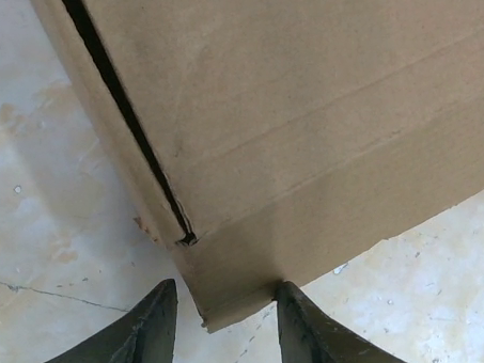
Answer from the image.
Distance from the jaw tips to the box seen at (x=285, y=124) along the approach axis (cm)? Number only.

3.6

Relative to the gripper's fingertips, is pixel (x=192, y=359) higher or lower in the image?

lower

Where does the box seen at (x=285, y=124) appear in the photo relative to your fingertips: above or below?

above

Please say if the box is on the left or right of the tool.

right

